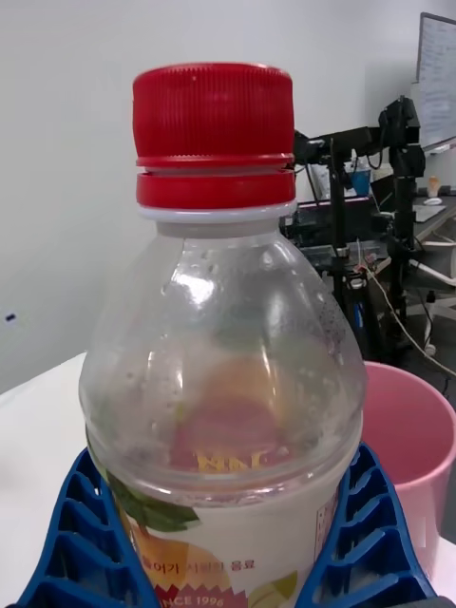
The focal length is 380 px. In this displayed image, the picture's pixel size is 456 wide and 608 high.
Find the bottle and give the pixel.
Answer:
(224, 361)

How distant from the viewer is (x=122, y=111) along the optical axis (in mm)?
1444

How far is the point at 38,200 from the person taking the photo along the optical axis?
4.280ft

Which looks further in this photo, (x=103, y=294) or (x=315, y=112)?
(x=315, y=112)

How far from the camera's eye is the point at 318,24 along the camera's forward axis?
7.089 ft

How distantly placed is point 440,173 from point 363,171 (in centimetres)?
135.3

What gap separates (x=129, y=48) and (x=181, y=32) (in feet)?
0.94

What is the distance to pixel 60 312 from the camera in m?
1.44

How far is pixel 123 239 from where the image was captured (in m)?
1.56

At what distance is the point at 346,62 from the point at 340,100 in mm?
236

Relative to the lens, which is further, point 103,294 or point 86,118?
point 103,294

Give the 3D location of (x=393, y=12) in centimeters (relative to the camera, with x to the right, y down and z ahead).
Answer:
(125.4, -217.8, 272.6)

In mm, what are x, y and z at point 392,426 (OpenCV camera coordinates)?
(177, 125, 389)

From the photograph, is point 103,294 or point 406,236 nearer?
point 406,236

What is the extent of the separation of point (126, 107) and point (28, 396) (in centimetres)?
116.4

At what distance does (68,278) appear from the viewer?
1.44 meters

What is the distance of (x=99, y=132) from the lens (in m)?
1.40

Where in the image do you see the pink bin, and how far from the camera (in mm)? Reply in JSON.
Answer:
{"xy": [404, 446], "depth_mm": 382}

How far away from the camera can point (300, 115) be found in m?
2.20
